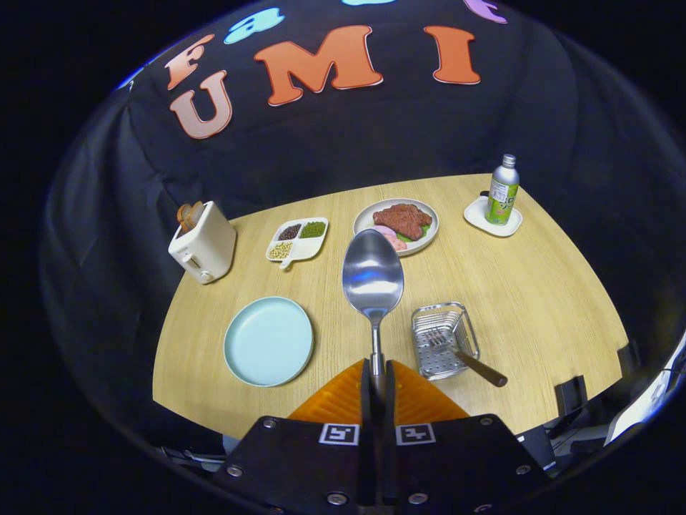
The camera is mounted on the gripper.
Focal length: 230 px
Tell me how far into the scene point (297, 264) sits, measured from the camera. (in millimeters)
575 millimeters
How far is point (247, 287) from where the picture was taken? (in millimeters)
563 millimeters
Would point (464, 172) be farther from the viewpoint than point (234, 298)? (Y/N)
Y
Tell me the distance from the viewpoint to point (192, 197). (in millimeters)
925 millimeters
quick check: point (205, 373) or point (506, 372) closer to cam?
point (506, 372)
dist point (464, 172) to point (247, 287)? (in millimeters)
812 millimeters
